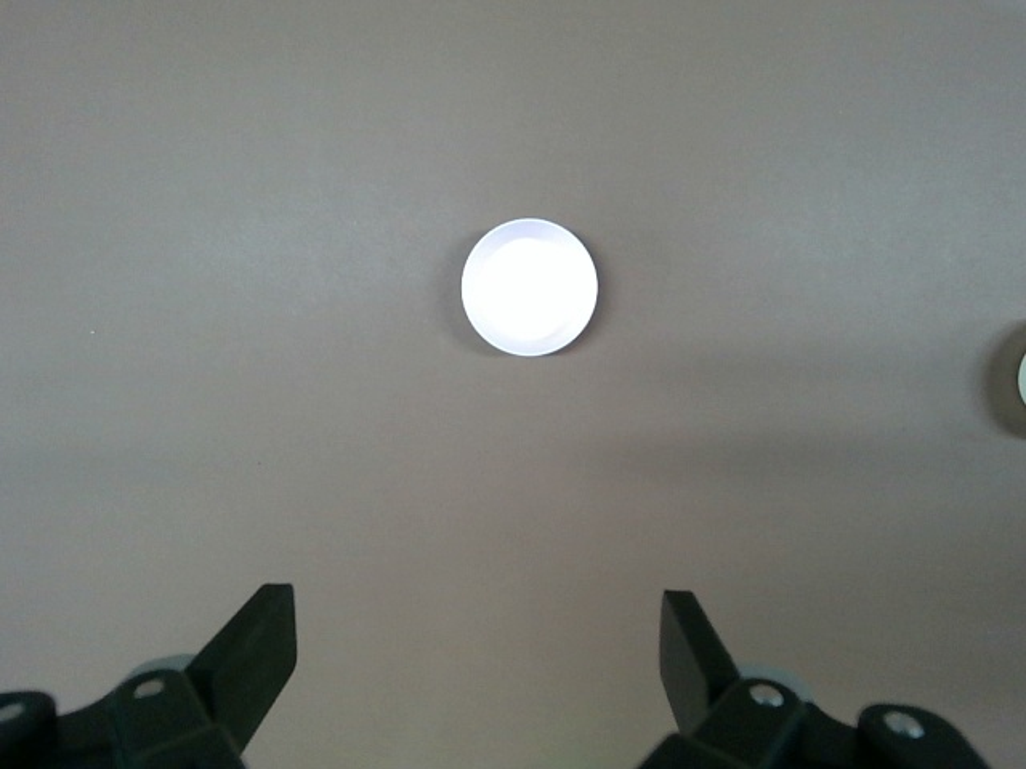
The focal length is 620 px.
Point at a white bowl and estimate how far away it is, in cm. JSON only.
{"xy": [529, 287], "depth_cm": 58.5}
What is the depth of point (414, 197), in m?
0.58
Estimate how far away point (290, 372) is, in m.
0.61
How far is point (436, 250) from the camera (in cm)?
58.9
